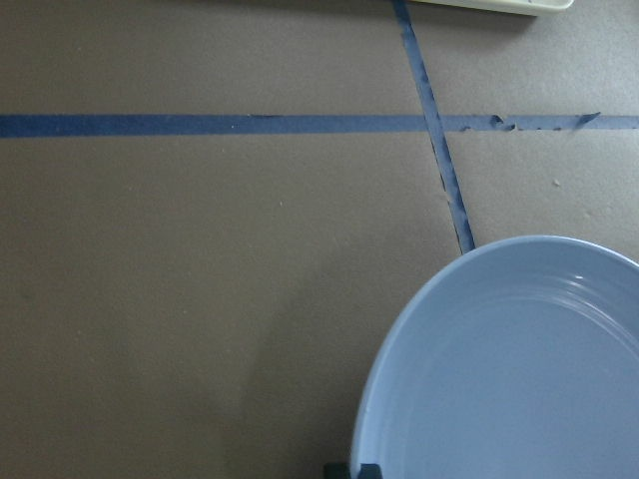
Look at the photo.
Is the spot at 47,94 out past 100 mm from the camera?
Yes.
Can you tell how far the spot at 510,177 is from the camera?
263 mm.
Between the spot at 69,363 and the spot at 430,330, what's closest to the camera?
The spot at 69,363.
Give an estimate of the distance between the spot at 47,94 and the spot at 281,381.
151 mm.
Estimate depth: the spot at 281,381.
189 mm.
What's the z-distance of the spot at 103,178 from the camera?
187 mm.
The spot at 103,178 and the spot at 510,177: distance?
210 mm.
